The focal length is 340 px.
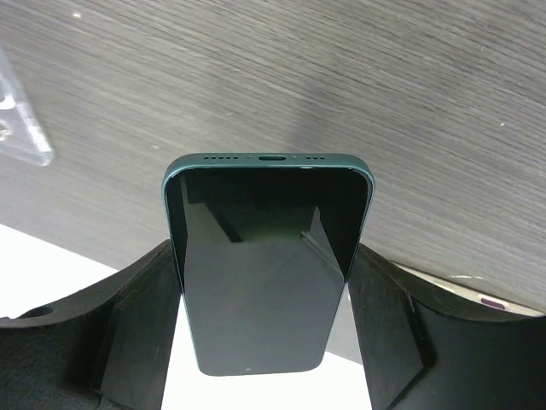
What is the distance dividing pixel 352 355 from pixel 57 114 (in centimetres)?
49.1

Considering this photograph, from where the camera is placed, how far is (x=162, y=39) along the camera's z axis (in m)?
0.170

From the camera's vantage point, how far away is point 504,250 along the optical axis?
22.3 cm

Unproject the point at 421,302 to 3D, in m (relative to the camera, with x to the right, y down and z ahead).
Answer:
(0.035, 0.023, 0.079)

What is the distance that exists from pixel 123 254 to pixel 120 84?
296 millimetres

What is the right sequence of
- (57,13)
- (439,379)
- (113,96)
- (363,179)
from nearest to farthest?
(439,379), (363,179), (57,13), (113,96)

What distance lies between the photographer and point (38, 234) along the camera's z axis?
1.579ft

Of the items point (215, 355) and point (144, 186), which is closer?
point (215, 355)

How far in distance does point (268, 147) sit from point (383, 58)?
0.284 feet

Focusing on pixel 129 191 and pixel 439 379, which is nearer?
pixel 439 379

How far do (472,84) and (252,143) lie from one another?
12.1 centimetres

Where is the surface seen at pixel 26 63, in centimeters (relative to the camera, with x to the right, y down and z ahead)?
(-15.8, -9.1, 21.2)

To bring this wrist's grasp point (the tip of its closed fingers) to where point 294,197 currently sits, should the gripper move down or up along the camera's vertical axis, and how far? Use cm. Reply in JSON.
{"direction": "up", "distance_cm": 2.1}

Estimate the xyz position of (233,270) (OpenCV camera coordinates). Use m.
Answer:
(-0.016, 0.024, 0.129)

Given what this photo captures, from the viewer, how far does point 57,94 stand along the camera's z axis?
22.7 cm

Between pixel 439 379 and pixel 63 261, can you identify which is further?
pixel 63 261

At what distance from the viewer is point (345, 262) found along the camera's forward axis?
0.128 metres

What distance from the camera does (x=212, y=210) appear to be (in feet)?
0.362

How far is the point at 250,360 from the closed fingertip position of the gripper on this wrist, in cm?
6.6

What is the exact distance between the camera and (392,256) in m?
0.267

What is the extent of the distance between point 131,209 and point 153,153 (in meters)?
0.106

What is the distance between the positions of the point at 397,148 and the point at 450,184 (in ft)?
0.132

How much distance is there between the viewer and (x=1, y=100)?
24.9cm

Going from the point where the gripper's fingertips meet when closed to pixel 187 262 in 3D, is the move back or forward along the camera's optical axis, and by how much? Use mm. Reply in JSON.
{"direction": "back", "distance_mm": 24}

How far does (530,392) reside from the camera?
0.164ft

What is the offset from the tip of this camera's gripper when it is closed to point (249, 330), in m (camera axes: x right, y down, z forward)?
(-0.008, 0.039, 0.006)

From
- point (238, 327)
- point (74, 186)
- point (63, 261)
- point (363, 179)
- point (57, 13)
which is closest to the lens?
point (363, 179)
